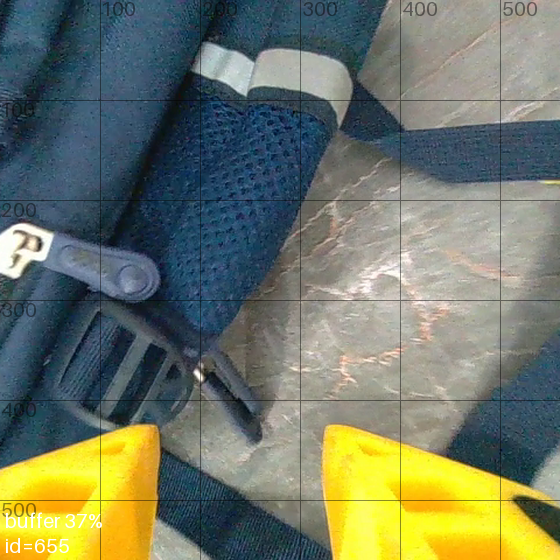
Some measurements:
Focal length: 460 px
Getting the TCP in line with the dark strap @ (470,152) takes 3.0 in right and 1.7 in up.
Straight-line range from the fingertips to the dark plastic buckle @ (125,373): 1.8 in.
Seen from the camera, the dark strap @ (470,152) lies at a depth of 5.9 in.
